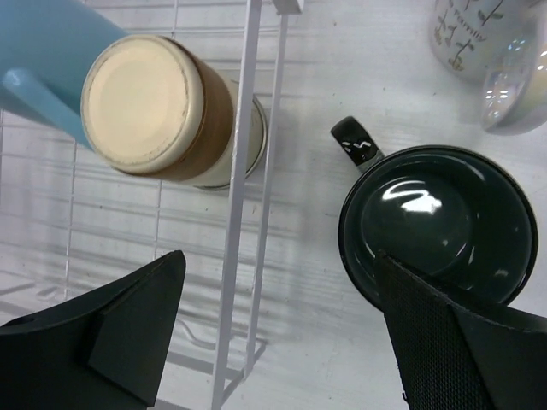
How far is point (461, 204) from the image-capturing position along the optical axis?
0.714ft

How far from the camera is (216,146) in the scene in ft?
0.56

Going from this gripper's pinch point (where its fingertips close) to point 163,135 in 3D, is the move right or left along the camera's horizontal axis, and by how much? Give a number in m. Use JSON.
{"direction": "left", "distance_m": 0.050}

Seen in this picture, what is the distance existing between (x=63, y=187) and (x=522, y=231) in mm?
373

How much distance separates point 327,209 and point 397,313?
144mm

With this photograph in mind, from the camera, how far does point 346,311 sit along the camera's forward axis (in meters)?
0.26

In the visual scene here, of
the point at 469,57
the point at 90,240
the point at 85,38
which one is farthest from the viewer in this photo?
the point at 90,240

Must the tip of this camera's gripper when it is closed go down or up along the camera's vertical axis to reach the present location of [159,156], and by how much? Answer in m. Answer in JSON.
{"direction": "up", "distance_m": 0.042}

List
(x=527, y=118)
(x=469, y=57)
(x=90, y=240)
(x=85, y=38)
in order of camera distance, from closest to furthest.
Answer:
(x=527, y=118), (x=85, y=38), (x=469, y=57), (x=90, y=240)

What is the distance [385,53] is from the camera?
24.7 cm

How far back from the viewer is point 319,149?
0.859ft

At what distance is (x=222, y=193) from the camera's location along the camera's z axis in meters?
0.28

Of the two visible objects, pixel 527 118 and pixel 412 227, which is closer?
pixel 527 118

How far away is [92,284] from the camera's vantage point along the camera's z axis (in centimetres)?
32.3

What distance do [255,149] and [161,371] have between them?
136 millimetres

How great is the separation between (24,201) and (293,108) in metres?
0.29

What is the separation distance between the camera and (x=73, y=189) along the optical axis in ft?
1.07

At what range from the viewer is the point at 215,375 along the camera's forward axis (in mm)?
174

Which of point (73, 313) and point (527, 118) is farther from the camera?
point (527, 118)

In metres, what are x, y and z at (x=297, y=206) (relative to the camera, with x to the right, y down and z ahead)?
(0.014, -0.003, 0.267)

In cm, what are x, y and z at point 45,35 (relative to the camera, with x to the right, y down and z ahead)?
(-11.6, -8.6, 16.4)

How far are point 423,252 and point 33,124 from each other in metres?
0.39

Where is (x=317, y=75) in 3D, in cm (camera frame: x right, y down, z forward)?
(2.9, -10.5, 26.1)

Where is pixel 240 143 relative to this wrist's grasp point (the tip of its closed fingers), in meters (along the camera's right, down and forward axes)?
(-0.018, -0.051, 0.018)

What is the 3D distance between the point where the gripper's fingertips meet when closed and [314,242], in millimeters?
119

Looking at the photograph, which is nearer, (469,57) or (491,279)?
(491,279)

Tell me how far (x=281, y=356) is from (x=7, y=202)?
325 mm
